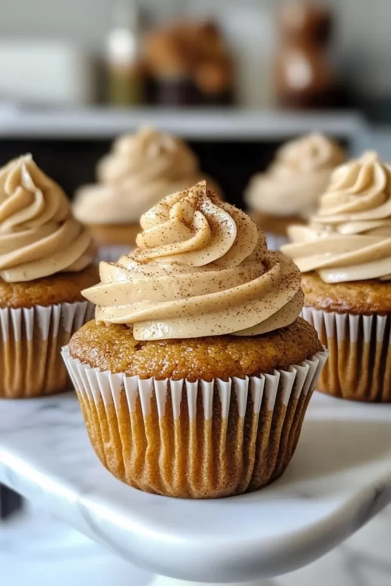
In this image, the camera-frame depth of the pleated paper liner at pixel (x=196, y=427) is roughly 0.295 m.
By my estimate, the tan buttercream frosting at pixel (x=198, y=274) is 0.297 m from the camera.
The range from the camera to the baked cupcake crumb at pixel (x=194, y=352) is 0.293 m.
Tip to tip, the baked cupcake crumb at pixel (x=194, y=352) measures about 0.067 m.
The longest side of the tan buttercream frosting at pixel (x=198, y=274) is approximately 0.059 m.
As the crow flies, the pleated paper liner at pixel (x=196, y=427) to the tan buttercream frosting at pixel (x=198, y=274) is 0.041 m.
